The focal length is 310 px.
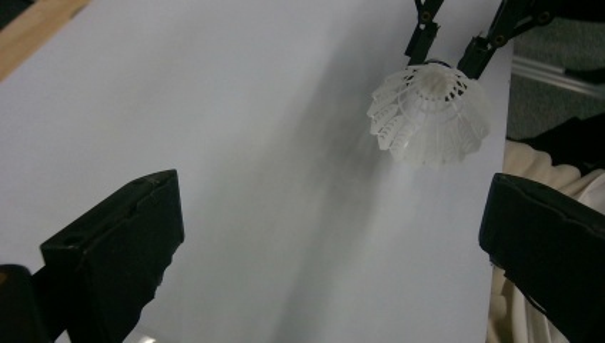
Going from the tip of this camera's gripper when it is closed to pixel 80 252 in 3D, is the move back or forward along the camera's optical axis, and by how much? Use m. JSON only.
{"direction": "back", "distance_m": 0.059}

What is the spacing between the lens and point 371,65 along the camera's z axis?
0.34m

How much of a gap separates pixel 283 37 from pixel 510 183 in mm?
326

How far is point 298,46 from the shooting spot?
1.145 ft

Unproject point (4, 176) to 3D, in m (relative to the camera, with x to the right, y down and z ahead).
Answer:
(-0.264, 0.004, 0.273)

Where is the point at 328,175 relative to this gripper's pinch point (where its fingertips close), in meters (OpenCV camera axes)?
(0.014, -0.005, 0.162)

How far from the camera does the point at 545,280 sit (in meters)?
0.07

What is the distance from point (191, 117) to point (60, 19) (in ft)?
0.81

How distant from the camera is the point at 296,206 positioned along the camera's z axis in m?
0.26

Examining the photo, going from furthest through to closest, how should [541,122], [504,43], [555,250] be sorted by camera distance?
[541,122]
[504,43]
[555,250]

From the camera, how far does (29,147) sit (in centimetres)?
28.7

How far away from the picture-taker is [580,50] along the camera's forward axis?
1.22 meters

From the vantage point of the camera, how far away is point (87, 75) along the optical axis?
0.33 metres

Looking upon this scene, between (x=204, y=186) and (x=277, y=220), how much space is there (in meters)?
0.07

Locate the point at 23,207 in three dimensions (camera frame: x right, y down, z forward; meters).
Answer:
(-0.236, 0.030, 0.259)

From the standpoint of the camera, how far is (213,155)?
11.19 inches

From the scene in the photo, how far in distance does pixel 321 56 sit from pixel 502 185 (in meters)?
0.29

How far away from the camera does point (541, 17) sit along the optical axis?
17.5cm

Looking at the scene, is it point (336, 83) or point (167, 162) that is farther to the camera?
point (336, 83)

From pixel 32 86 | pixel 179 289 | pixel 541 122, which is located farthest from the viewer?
pixel 541 122

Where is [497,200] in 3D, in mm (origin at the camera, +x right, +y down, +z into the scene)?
(52, 8, 83)

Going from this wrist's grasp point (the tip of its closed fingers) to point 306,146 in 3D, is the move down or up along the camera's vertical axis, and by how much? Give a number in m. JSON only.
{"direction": "up", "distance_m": 0.031}

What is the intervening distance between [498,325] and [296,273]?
0.19m

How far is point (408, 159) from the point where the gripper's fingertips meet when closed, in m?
0.10

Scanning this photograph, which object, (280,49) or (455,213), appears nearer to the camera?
(455,213)

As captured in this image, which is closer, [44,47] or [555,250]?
[555,250]

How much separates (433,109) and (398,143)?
0.03 m
